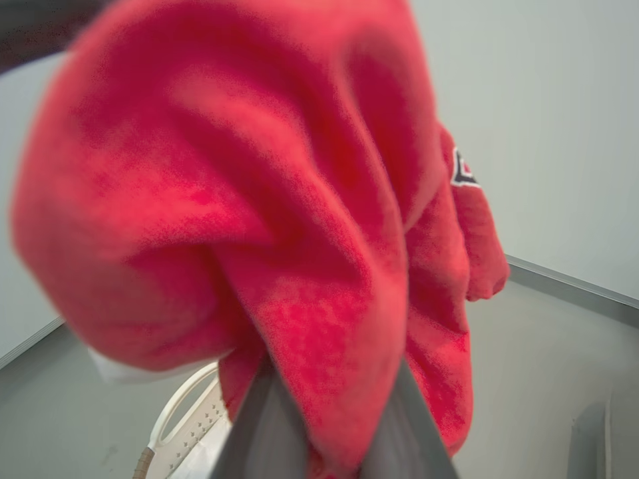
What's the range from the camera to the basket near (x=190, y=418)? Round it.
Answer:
~39 cm
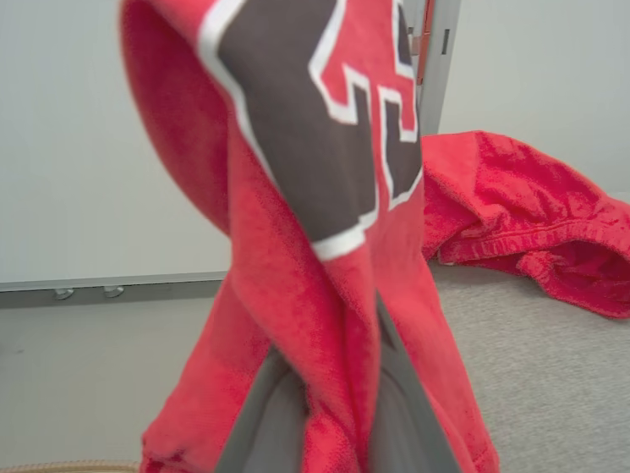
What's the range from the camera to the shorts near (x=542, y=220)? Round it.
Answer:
~31 cm
